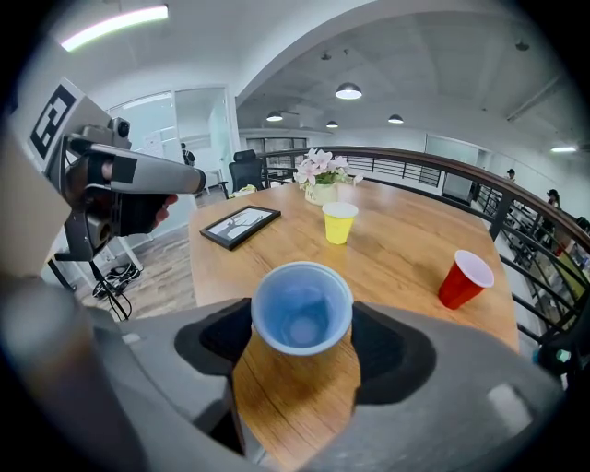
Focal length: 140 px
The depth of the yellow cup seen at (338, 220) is 26.9 cm.
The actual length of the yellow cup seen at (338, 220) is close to 9.3 cm.
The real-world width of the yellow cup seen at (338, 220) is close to 5.8 cm.
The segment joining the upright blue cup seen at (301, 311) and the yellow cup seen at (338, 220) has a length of 19.8 cm.
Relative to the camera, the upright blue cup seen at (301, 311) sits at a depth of 11.0 cm.
